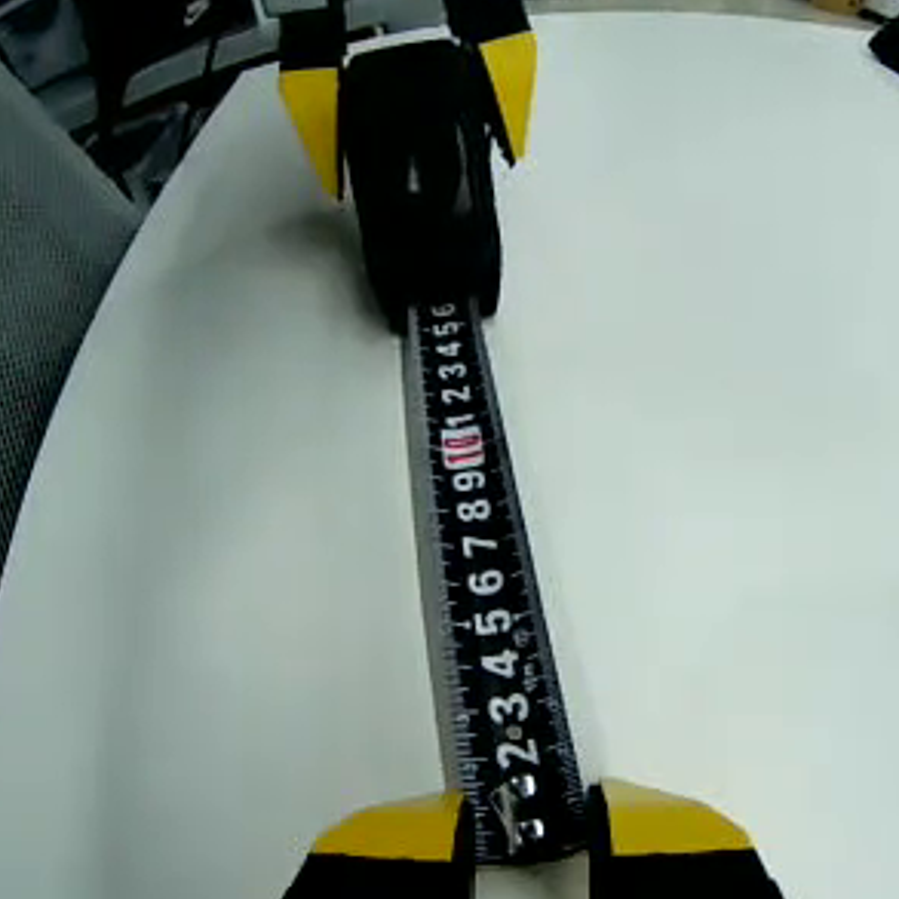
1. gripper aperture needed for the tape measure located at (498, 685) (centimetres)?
approx. 2.5 cm
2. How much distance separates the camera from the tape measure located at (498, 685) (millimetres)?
approx. 133 mm
